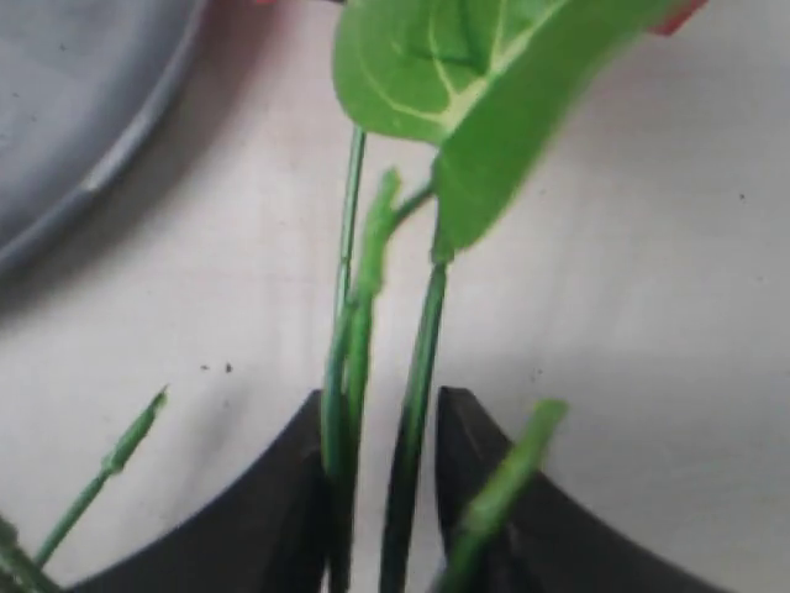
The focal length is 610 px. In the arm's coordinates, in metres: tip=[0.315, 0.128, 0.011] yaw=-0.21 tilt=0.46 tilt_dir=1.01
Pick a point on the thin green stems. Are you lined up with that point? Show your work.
Thin green stems: pixel (414, 372)
Spot straight below the gripper: (365, 406)
Error right in the image ≈ 0.012 m
Error up in the image ≈ 0.009 m
Image right, in the arm's axes = (cos(yaw), sin(yaw)) = (cos(-0.21), sin(-0.21)) = (0.978, -0.208)
Image up, in the arm's axes = (-sin(yaw), cos(yaw)) = (0.208, 0.978)
Move = error right × image right + error up × image up = 0.012 × (0.978, -0.208) + 0.009 × (0.208, 0.978) = (0.014, 0.006) m
Target = tip + move = (0.315, 0.128) + (0.014, 0.006) = (0.329, 0.134) m
Length of the move = √(0.014² + 0.006²) = 0.015 m
Lined up (within 0.02 m)? 0.015 < 0.02, so yes
